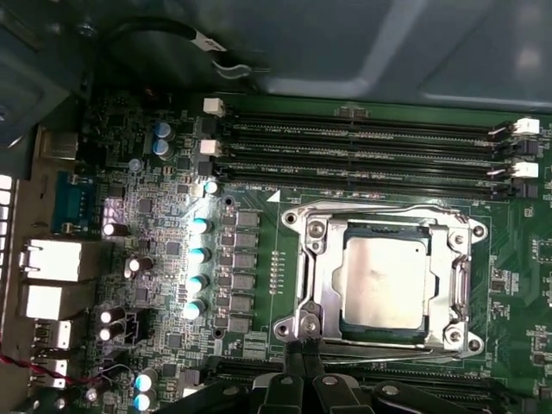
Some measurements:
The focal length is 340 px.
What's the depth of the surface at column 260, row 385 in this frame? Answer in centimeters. 11.0 centimeters
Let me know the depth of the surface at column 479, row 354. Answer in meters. 0.167 meters
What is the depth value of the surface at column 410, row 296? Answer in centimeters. 16.2 centimeters
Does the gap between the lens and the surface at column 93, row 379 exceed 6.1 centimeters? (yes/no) Yes
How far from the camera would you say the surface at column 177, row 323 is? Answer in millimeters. 172 millimeters
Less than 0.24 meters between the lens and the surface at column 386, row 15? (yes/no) Yes
